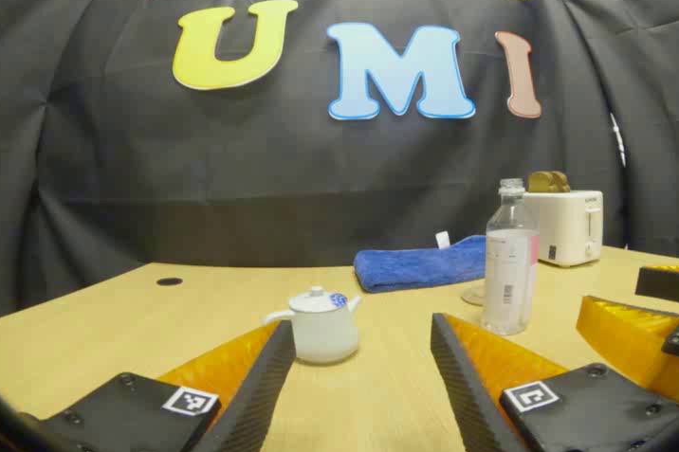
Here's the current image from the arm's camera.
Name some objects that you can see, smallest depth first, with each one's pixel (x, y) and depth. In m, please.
1. white teapot: [324, 330], 0.271 m
2. clear plastic bottle: [512, 234], 0.292 m
3. white toaster: [571, 224], 0.479 m
4. blue towel: [376, 271], 0.524 m
5. blue letter M: [430, 57], 0.726 m
6. brown letter I: [523, 102], 0.741 m

